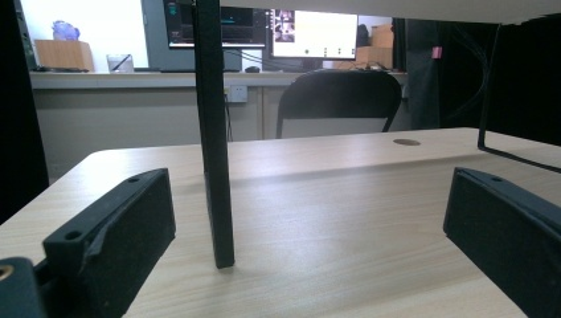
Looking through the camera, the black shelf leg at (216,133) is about 17.1cm away.
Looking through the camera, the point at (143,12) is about 368.3cm away.
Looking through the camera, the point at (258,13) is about 175.0cm away.
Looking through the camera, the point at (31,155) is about 104.1cm away.
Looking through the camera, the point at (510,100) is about 125.9cm away.
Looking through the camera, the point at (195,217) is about 27.2cm away.
